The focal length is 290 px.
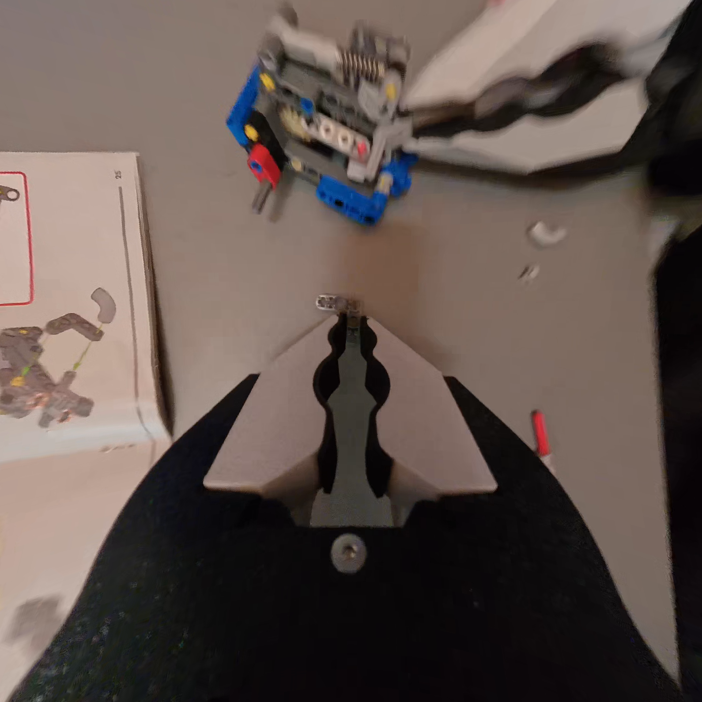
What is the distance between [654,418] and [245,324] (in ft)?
0.856

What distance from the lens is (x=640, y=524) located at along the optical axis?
0.625 ft

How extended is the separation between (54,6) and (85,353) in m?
0.156

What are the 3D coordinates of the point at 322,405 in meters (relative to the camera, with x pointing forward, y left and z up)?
(0.085, 0.008, -0.016)

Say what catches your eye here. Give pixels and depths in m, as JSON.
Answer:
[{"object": "red axle", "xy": [540, 433], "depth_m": 0.172}, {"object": "grey table", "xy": [114, 76], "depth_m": 0.136}]

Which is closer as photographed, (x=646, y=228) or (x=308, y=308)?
(x=308, y=308)

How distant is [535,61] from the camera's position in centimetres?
10.5

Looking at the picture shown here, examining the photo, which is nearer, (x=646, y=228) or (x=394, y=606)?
(x=394, y=606)

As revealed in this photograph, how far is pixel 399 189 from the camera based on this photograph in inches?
5.64

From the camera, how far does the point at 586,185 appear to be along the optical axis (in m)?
0.182

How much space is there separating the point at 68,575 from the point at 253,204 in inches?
7.11

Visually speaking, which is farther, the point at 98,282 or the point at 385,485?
the point at 98,282

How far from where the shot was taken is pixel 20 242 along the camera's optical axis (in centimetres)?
12.6

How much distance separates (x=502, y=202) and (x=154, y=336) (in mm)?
199

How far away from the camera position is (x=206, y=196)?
14.4cm

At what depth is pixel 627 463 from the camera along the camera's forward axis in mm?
189

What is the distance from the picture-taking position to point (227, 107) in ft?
0.475

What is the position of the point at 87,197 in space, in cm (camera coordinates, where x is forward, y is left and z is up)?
(13.2, 11.8, 6.9)
